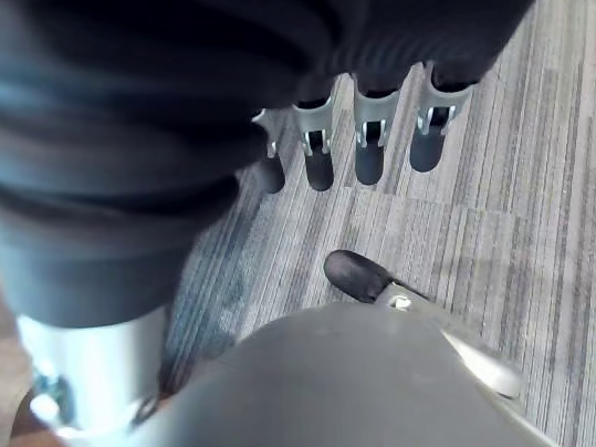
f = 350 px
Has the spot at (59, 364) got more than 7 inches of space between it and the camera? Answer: No.
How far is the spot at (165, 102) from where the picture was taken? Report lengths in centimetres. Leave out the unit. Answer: 6.1
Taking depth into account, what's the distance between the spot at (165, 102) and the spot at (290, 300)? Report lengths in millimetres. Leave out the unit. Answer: 565
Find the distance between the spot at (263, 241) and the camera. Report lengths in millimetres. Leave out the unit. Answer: 653
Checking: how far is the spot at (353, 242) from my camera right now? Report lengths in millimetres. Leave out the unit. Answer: 608
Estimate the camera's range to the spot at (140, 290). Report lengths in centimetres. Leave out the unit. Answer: 9.1
